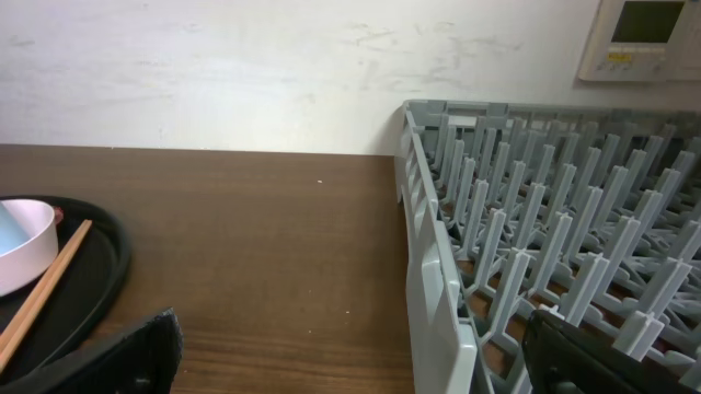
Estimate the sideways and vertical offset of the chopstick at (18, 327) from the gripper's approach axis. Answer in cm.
left: 25.9 centimeters and down: 13.8 centimeters

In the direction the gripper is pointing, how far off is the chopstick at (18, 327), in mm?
roughly 135 millimeters

